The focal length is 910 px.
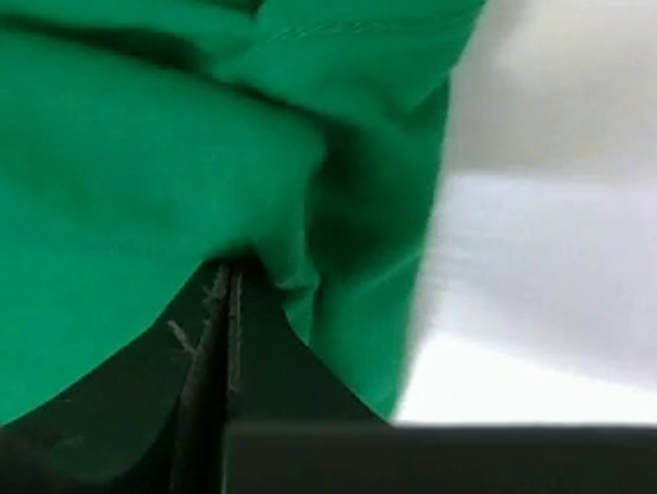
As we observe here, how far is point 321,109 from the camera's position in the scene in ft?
0.447

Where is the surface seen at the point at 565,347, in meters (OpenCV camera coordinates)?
(0.042, 0.018, 0.167)

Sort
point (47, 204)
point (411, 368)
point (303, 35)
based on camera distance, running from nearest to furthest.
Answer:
point (303, 35)
point (47, 204)
point (411, 368)

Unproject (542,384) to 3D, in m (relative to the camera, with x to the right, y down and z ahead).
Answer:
(0.039, 0.025, 0.173)

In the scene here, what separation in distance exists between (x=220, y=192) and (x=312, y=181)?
0.58 inches

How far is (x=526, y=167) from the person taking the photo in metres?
0.146

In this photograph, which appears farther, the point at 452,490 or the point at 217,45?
the point at 217,45

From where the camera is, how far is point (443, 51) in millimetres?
130

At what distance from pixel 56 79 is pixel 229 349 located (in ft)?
0.213

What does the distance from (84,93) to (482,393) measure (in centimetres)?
9.4

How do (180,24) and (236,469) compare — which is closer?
(236,469)

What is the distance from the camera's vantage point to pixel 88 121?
145mm

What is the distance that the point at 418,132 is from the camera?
140 mm

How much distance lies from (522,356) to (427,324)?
0.059 feet

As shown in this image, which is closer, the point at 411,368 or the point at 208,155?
the point at 208,155

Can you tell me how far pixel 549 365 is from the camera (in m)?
0.170

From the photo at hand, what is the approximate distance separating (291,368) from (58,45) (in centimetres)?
7.7

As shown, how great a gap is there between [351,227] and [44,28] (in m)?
0.061

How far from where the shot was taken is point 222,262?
0.140 m

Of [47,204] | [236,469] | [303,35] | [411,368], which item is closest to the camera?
[236,469]

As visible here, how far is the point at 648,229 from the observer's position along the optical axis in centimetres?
14.7

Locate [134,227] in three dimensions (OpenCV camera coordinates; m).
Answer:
(-0.033, -0.003, 0.154)

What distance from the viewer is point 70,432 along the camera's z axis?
0.253 ft
